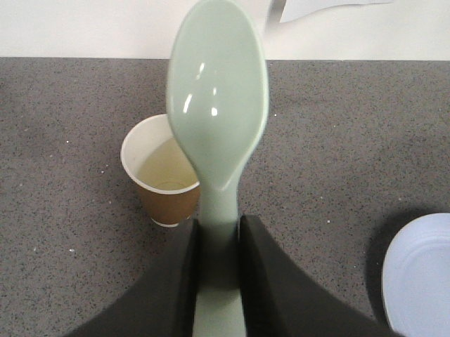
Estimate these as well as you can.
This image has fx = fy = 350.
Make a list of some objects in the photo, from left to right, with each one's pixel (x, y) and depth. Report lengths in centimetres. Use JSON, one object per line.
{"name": "brown paper cup", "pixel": [168, 187], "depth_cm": 43.7}
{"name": "light blue plate", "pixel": [416, 270], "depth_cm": 41.0}

